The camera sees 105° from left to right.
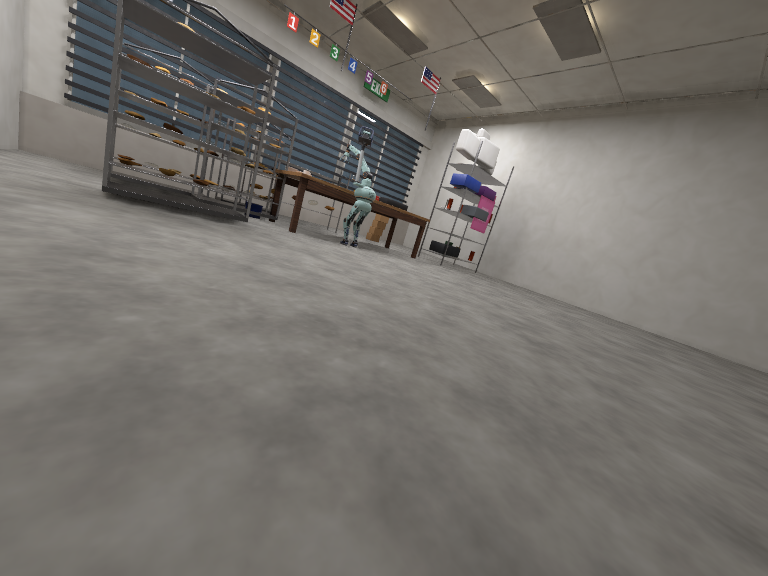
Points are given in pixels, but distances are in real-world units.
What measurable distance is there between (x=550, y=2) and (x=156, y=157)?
697.7 cm

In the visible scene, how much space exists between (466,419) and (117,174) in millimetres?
5412

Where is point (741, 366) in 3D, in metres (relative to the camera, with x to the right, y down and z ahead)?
(5.258, 1.155, 4.305)

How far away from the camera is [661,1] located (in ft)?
12.419

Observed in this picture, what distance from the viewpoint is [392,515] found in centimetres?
52.3

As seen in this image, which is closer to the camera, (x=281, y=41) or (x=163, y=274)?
(x=163, y=274)

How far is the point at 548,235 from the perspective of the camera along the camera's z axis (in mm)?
6813

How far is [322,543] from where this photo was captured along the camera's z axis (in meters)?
0.447

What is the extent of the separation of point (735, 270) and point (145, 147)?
10.356 meters

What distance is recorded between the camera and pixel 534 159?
717.9 cm

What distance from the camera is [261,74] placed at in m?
3.151

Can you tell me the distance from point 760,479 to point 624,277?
19.094 feet

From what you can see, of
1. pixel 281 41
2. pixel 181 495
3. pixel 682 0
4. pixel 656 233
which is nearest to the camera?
pixel 181 495

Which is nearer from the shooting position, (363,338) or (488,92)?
(363,338)

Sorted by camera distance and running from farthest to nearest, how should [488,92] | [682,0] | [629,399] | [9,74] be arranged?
[488,92] > [9,74] > [682,0] > [629,399]

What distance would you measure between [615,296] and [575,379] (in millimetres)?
5583

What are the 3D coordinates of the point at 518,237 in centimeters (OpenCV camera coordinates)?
(336.6, -126.4, 732.5)

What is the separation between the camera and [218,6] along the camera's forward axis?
537.8 centimetres

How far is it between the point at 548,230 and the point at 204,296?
737.1 cm

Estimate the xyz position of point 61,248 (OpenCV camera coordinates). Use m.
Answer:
(-1.390, -0.170, 1.261)

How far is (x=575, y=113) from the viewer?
6587mm

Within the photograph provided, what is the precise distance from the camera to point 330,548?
1.456ft

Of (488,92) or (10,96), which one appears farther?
(488,92)
